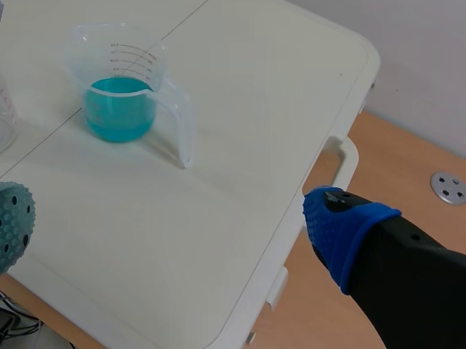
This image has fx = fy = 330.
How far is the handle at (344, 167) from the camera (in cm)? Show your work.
Actual size ≈ 6.3 cm
Edge pixels: (338, 137), (348, 185)
Size in pixels = √((348 - 338)² + (185 - 137)²) = 49 px
Depth = focal length · actual size / size in pixels = 330 · 6.3 / 49 = 42.4 cm
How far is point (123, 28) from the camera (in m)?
0.331
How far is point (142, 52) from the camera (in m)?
0.348
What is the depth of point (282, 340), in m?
0.429
